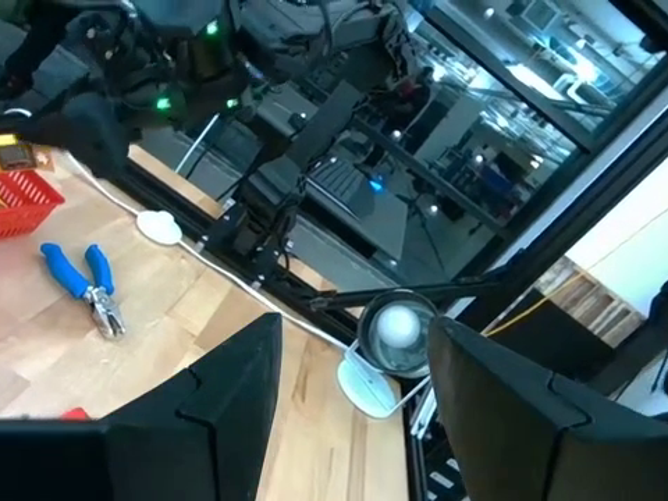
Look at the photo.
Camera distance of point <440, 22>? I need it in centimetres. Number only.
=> 339.5
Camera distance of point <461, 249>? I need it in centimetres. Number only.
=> 376.1
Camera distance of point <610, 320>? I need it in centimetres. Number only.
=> 354.9
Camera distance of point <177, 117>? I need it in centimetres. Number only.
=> 39.0
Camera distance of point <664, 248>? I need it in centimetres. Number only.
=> 312.5
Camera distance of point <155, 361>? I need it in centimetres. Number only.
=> 47.9
